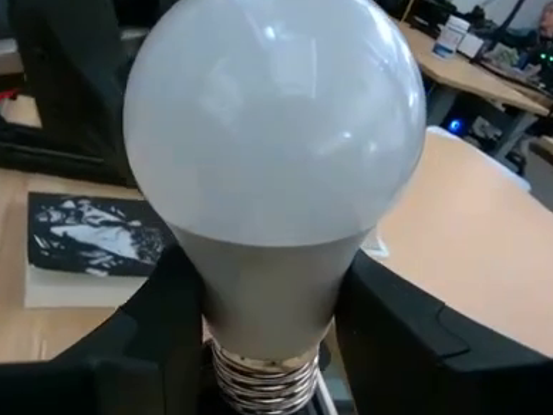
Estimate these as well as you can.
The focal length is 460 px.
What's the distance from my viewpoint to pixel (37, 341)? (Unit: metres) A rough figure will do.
0.34 metres
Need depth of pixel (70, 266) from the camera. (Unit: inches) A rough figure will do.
15 inches
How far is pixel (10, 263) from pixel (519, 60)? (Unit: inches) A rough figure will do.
136 inches
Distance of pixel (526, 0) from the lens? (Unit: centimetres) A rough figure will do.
392 centimetres
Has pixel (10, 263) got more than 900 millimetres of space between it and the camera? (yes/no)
no
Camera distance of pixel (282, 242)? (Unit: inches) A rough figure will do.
3 inches
